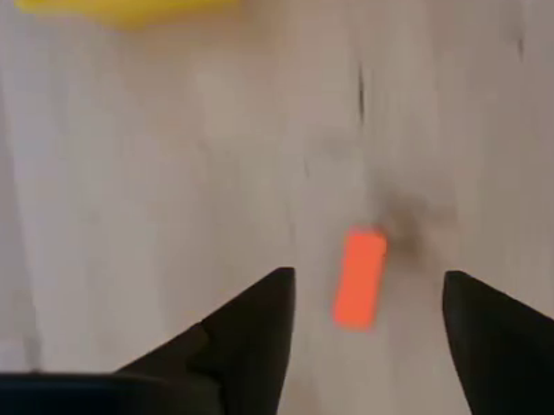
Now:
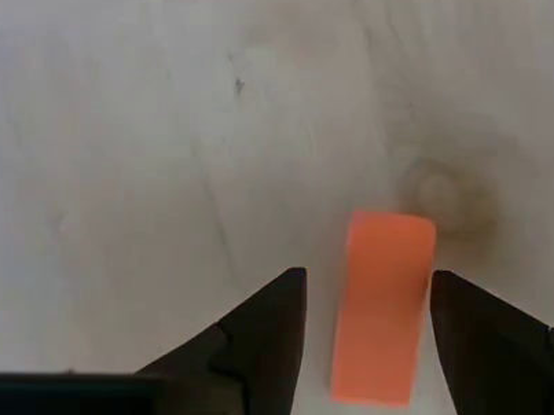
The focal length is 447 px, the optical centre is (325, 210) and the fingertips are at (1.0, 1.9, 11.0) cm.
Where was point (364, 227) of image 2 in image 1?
[356, 243]
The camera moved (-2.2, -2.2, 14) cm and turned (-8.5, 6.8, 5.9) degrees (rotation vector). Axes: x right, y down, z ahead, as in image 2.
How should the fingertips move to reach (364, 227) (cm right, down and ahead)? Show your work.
Same point in image 1: (356, 243)
Lens distortion: small
Without the rotation = (356, 243) rotated by (8.5, -6.8, -5.9) degrees = (303, 176)
Shift in x = 303 − 364 = -61 px
Pixels from centre = 303 − 325 = -22 px
Depth = (focal length × move right − pixels from centre × move ahead) / shift = (447 × (-2.2) − (-22) × 14) / (-61) = (-983.4 − (-308)) / (-61) = -675.4 / (-61) = 11.1 cm
Right of the camera = (x − centre x) × depth / focal length = (364 − 325) × 11.1 / 447 = 1.0 cm
Down from the camera = (y − centre y) × depth / focal length = (227 − 210) × 11.1 / 447 = 0.4 cm
Offset = (right, down, depth) − fingertips = (1.0, 0.4, 11.1) − (1.0, 1.9, 11.0) = (0.0, -1.5, 0.1) cm
Would closing now pinch that exact spot? maybe
